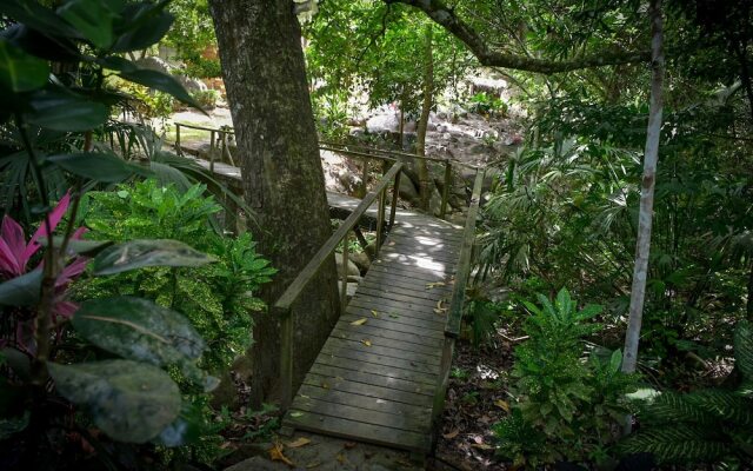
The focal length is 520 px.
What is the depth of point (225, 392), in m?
5.113
